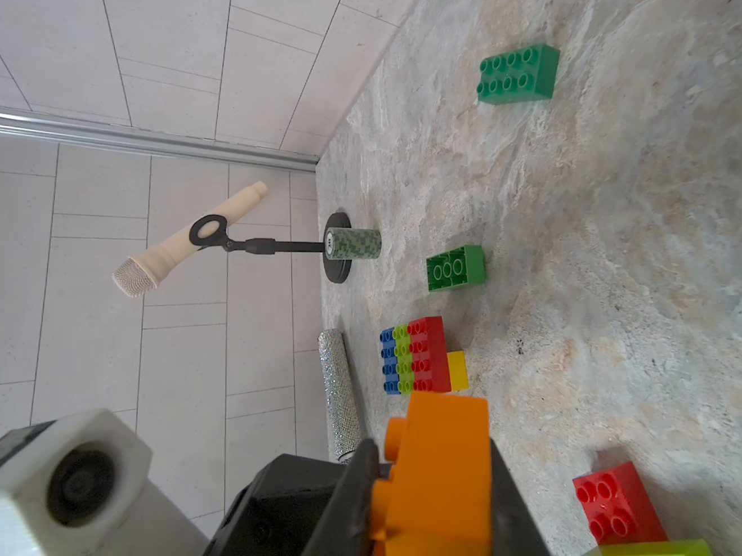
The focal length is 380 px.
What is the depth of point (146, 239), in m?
0.689
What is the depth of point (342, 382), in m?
0.602
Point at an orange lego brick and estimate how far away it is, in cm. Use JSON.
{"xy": [431, 517], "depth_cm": 7.2}
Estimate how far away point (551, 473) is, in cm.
27.8
